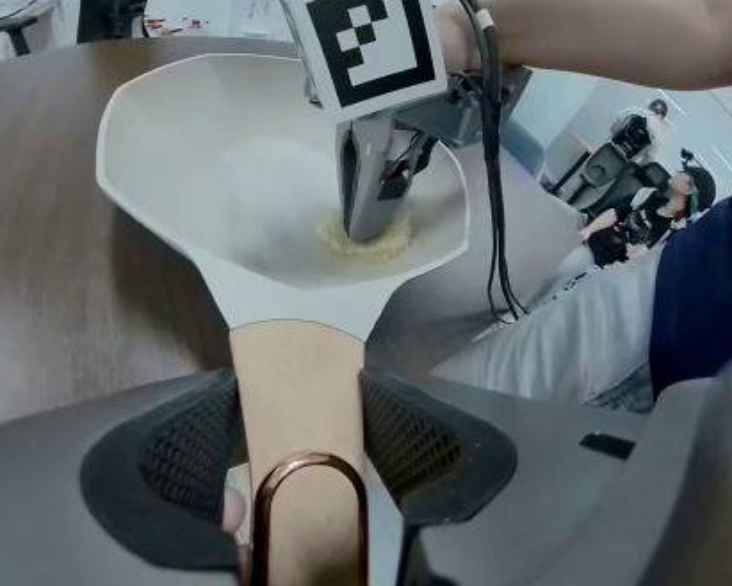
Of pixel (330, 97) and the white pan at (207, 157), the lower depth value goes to pixel (330, 97).
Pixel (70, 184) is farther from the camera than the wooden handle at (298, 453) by 0.062 m.
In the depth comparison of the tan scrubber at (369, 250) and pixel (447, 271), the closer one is the tan scrubber at (369, 250).
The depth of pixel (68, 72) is 0.182 m.
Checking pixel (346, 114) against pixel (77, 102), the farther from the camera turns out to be pixel (77, 102).
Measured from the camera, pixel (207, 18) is 1.158 m away.
